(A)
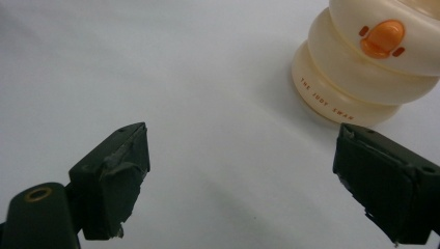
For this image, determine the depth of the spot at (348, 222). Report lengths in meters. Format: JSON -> {"result_m": 0.159}
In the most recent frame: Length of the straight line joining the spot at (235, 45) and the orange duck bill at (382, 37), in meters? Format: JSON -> {"result_m": 0.137}
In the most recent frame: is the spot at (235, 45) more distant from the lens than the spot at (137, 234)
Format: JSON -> {"result": true}
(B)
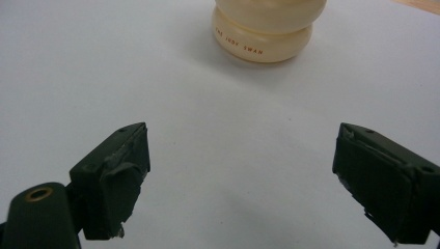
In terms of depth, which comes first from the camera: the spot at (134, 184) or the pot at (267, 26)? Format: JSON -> {"result": "spot at (134, 184)"}
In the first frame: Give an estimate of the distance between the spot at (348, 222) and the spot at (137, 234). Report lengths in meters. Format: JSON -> {"result_m": 0.144}
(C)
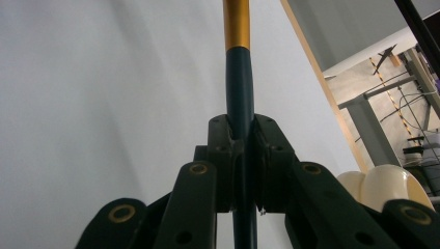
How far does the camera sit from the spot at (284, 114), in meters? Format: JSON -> {"result_m": 0.299}
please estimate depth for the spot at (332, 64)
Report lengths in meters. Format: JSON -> {"result_m": 1.535}
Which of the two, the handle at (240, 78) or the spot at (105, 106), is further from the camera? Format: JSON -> {"result": "spot at (105, 106)"}
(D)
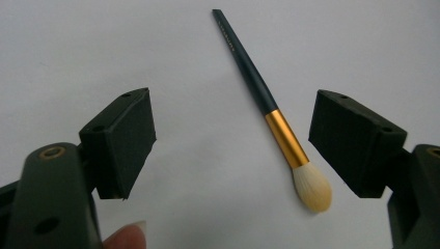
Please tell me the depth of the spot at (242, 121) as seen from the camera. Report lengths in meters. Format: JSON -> {"result_m": 0.176}
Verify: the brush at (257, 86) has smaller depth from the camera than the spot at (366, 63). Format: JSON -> {"result": true}
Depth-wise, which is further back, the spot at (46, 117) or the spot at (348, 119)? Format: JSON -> {"result": "spot at (46, 117)"}
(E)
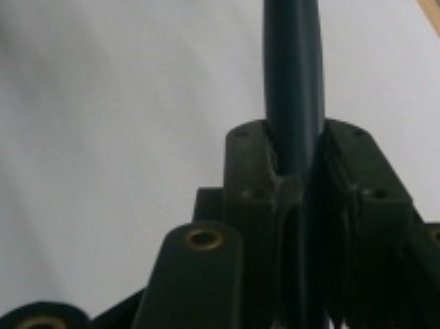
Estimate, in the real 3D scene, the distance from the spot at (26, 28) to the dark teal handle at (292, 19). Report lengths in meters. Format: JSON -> {"result_m": 0.140}
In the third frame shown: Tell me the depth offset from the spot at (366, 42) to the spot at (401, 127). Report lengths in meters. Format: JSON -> {"result_m": 1.913}
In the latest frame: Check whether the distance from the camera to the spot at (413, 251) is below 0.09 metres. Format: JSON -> {"result": true}
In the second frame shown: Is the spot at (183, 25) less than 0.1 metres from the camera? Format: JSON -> {"result": false}
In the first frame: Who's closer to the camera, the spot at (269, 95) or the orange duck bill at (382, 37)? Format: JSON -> {"result": "orange duck bill at (382, 37)"}
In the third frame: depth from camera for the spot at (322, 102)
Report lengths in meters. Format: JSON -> {"result_m": 0.390}
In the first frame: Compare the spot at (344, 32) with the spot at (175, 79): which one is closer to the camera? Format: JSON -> {"result": "spot at (344, 32)"}
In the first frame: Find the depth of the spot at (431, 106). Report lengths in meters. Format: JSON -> {"result_m": 0.233}
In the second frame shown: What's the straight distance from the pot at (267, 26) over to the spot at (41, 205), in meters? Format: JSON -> {"result_m": 0.184}
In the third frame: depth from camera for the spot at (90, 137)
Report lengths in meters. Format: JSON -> {"result_m": 0.144}
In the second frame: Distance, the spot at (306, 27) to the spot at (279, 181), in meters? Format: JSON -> {"result_m": 0.139}
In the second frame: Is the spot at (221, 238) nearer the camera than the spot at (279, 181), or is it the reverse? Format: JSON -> {"result": "spot at (221, 238)"}
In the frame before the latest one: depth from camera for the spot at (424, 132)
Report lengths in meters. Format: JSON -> {"result_m": 0.221}
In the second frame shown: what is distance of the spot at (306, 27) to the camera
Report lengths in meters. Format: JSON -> {"result_m": 0.203}
